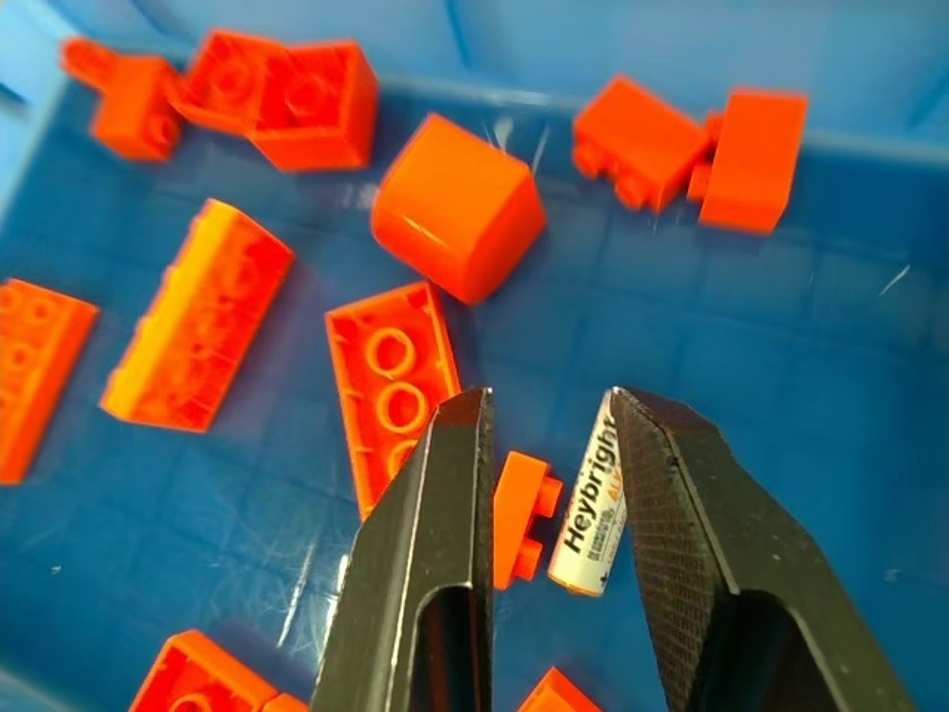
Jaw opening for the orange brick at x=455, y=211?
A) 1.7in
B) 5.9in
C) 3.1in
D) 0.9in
A
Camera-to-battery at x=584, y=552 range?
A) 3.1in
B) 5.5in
B
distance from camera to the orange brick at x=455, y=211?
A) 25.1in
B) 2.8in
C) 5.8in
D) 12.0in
C
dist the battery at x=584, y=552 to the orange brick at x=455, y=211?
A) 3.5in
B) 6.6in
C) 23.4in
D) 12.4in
A
